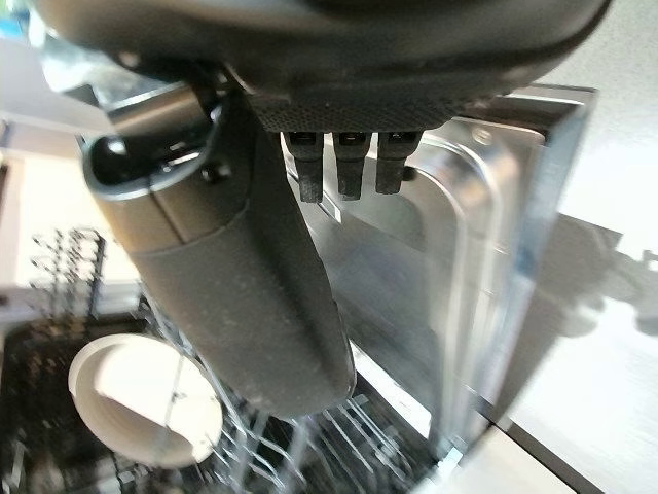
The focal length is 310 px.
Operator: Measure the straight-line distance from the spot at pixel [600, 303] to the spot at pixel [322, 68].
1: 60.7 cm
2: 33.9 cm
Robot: 1
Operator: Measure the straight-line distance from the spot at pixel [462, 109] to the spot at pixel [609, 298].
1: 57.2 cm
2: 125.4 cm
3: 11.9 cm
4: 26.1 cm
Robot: 1
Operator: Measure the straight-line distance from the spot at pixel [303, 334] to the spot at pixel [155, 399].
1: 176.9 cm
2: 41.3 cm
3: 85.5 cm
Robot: 2
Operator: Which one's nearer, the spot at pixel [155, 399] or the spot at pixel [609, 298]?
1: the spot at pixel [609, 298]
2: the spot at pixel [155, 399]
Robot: 2
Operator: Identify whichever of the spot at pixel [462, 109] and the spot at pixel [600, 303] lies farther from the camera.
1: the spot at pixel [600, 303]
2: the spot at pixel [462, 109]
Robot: 1
